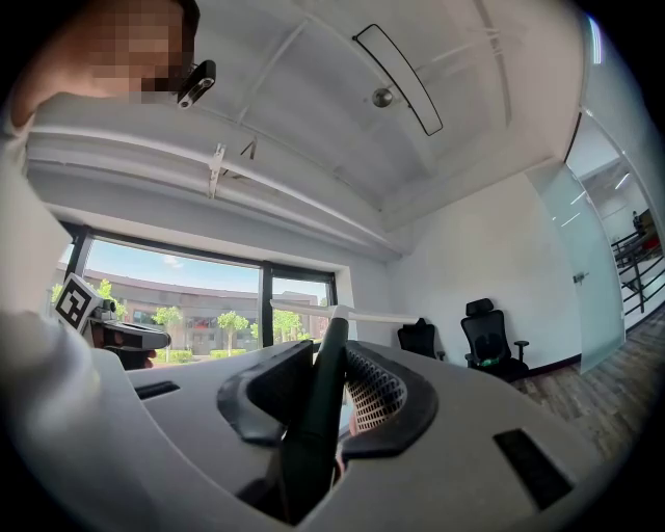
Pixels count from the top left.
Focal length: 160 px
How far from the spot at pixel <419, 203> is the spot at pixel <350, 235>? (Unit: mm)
1653

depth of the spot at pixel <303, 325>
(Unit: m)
1.732

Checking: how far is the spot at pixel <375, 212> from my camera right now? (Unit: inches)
113.2

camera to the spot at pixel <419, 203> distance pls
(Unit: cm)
237.1

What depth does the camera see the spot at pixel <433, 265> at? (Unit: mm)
2060

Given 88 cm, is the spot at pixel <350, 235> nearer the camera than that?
nope

